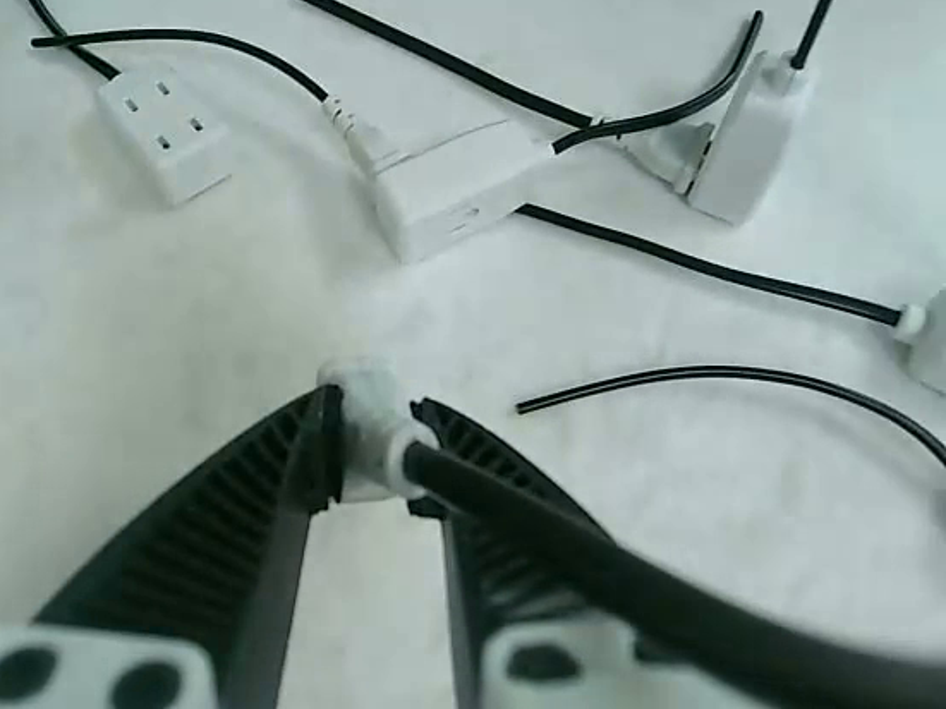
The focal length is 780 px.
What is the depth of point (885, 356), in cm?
23.1
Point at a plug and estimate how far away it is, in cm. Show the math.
Pixel: (181, 143)
Opposite edges: (135, 154), (202, 104)
Size in the image = sqrt((202 - 135)^2 + (154 - 104)^2) = 84 px
Actual size: about 2.9 cm
Depth = focal length * actual size / size in the image = 780 * 2.9 / 84 = 26.9 cm
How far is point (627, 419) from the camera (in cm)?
22.2
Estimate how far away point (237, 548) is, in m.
0.092
